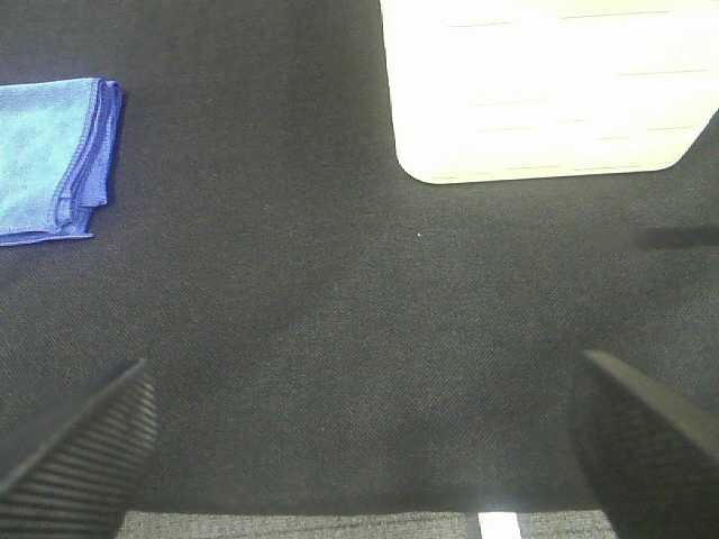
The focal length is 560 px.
**Question:** How far is the spot at (349,69) to the spot at (207,125)?
[A] 11.5 in
[B] 5.4 in
[C] 24.6 in
[D] 52.6 in
**Answer:** [B]

**Question:** Is the spot at (465,224) more than 7.1 in from where the picture was taken?
[A] No
[B] Yes
**Answer:** [B]

**Question:** For the spot at (287,332) and the spot at (193,154), which is farther from the camera?
[A] the spot at (193,154)
[B] the spot at (287,332)
**Answer:** [A]

**Question:** Give me the range from the camera to the spot at (207,125).
[A] 18.7 in
[B] 32.0 in
**Answer:** [A]

**Question:** In this picture, how far from the camera is the spot at (124,47)?
[A] 20.9 in
[B] 10.7 in
**Answer:** [A]

**Question:** From this vantage point, how far off is the spot at (299,117)?
[A] 57.0 in
[B] 32.7 in
[C] 18.7 in
**Answer:** [C]

**Question:** Work out how far the spot at (349,69) is from the camera's viewpoint.
[A] 10.0 in
[B] 20.0 in
[C] 5.0 in
[D] 2.5 in
**Answer:** [B]

